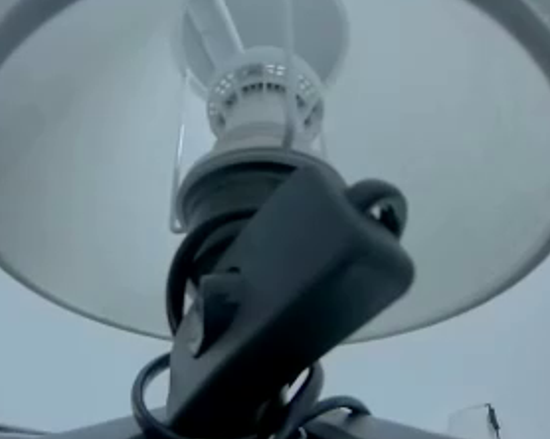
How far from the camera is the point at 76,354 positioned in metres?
0.696

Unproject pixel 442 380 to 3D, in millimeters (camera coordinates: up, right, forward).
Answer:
(-551, 607, 906)

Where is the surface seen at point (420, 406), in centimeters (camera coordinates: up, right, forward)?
(-63.2, 52.3, 87.7)

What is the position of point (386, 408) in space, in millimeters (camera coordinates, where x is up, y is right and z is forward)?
(-651, 409, 906)

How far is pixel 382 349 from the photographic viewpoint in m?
1.034

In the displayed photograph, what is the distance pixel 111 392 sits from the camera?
0.715 meters

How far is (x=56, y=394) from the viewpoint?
2.135ft

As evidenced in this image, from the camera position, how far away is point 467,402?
0.836 metres

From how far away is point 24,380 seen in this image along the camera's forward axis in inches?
25.93

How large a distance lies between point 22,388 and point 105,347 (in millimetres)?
326

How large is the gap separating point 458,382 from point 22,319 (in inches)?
59.21

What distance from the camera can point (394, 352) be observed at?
1.013 m

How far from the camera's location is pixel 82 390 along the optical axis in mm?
665

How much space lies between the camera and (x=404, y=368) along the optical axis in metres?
0.969
